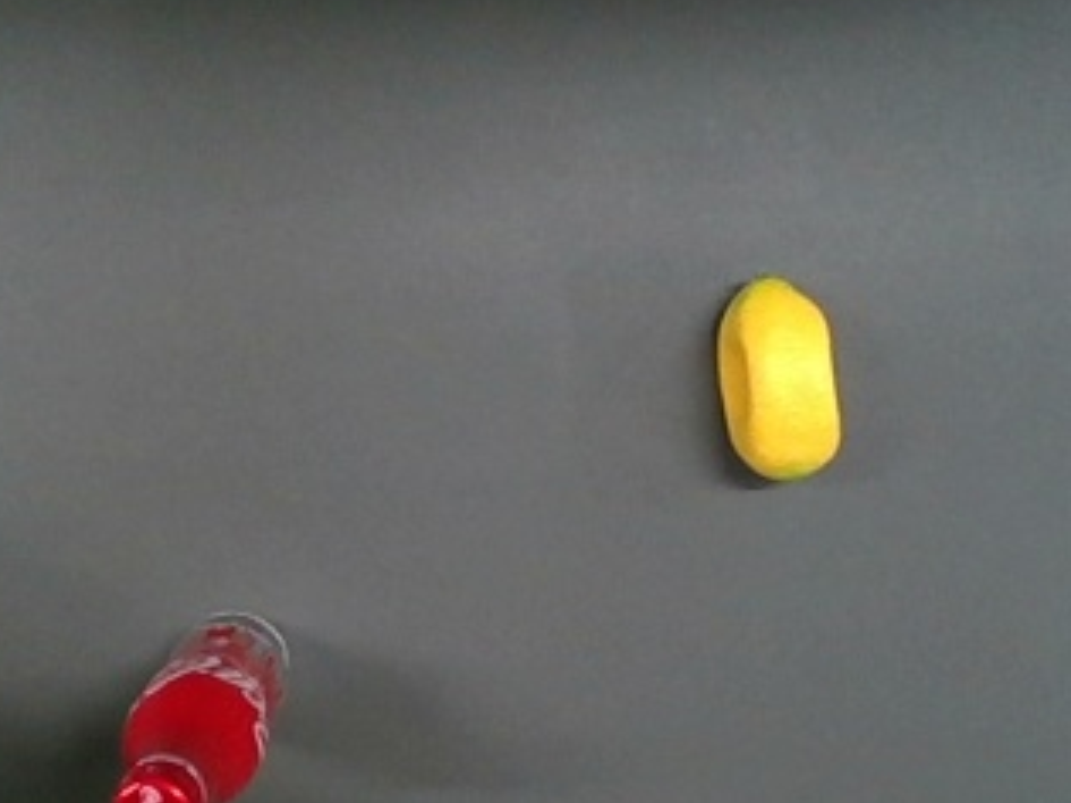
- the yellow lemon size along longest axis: 8.5 centimetres.
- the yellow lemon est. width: 4.6 centimetres.
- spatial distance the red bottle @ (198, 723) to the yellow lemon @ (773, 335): 27.9 centimetres.
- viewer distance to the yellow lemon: 54.3 centimetres.
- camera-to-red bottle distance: 46.6 centimetres.
